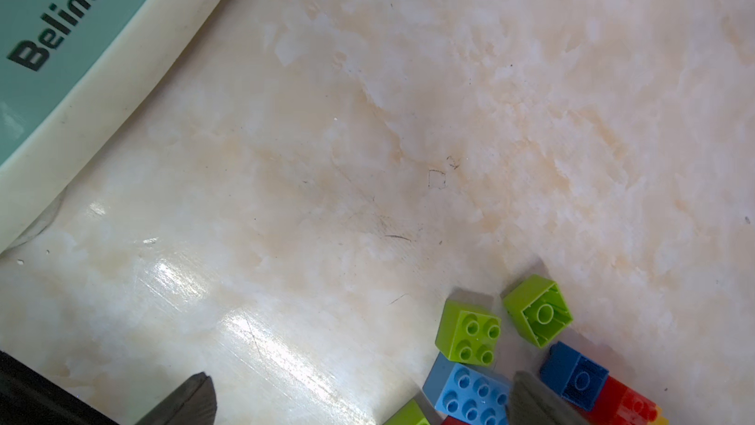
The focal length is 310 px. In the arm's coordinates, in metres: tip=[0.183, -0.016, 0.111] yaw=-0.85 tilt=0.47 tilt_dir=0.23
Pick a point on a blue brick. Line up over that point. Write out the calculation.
Blue brick: pixel (469, 394)
Where the gripper would land: (319, 293)
Error right in the image ~ 0.095 m
Error up in the image ~ -0.065 m
Image right, in the arm's axes = (cos(yaw), sin(yaw)) = (cos(-0.85), sin(-0.85)) = (0.660, -0.751)
Image up, in the arm's axes = (-sin(yaw), cos(yaw)) = (0.751, 0.660)
Move = error right * image right + error up * image up = 0.095 * (0.660, -0.751) + (-0.065) * (0.751, 0.660) = (0.014, -0.114) m
Goal = tip + move = (0.183, -0.016) + (0.014, -0.114) = (0.197, -0.130) m
Distance to move = sqrt(0.014**2 + (-0.114)**2) = 0.115 m
Already lined up (within 0.02 m)? 0.115 >= 0.02, so no
